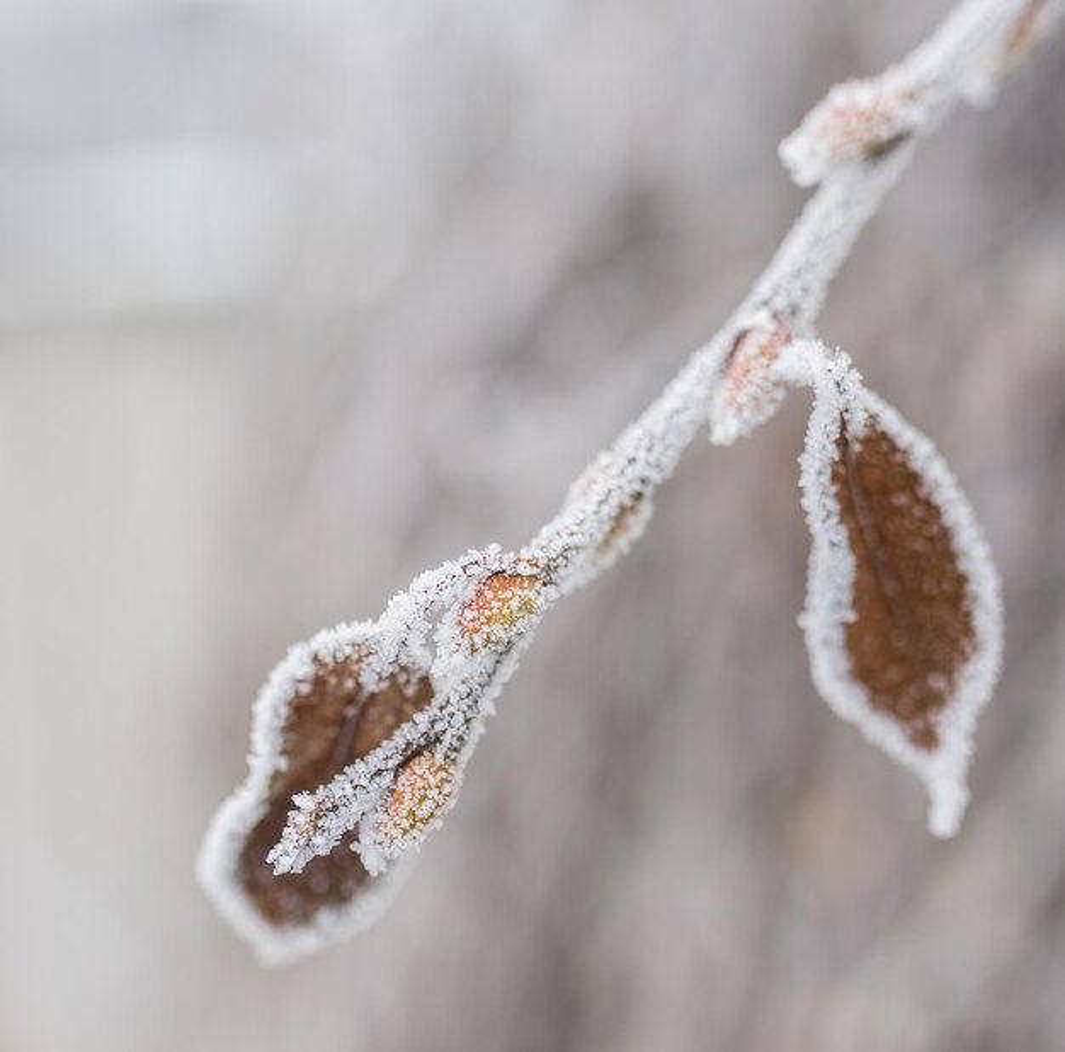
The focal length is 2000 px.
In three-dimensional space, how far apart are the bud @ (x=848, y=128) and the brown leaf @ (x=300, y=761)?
~4.2 cm
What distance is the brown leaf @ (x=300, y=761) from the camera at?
~9.4 cm
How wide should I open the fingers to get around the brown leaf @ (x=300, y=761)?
~0.8 cm
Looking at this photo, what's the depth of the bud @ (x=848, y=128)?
~10.1 cm
